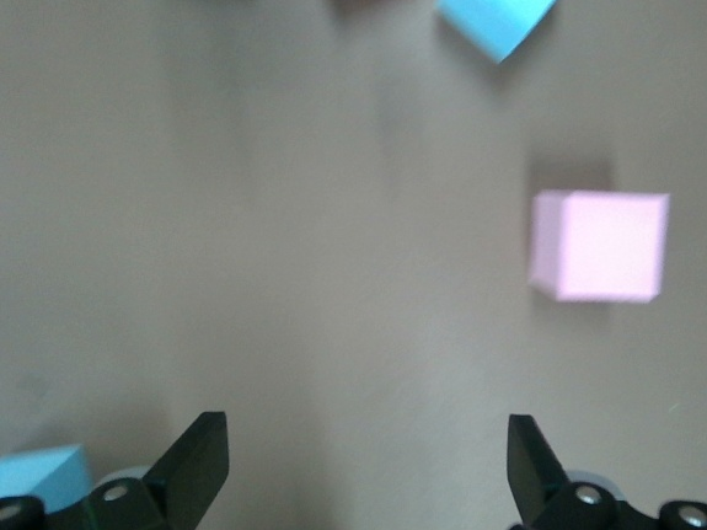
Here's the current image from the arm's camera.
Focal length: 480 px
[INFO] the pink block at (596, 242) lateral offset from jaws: right: 13 centimeters
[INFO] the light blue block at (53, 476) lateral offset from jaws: left: 23 centimeters
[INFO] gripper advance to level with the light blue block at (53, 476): 16 centimeters
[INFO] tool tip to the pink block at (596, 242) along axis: 13 centimeters
